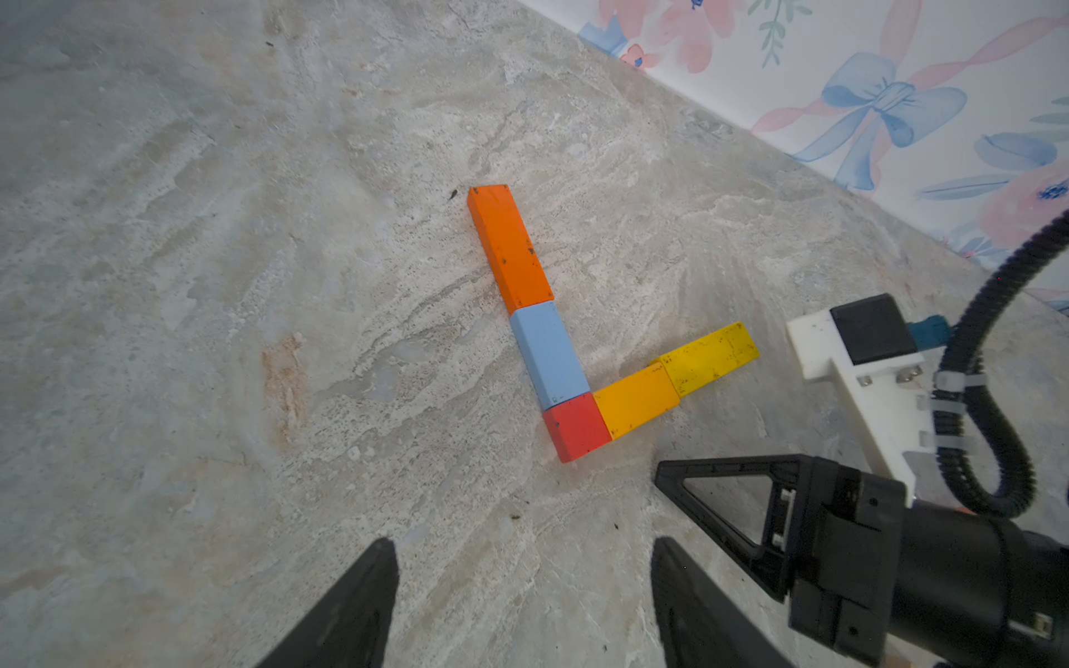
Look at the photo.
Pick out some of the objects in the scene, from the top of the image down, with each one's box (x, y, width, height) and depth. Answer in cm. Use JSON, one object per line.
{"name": "orange block", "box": [468, 185, 86, 130], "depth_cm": 24.3}
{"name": "light blue block", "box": [511, 301, 79, 110], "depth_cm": 22.7}
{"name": "yellow block", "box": [658, 322, 102, 75], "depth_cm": 26.6}
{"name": "yellow block", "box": [594, 362, 86, 78], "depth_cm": 23.8}
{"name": "red block", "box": [543, 392, 68, 71], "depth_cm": 21.9}

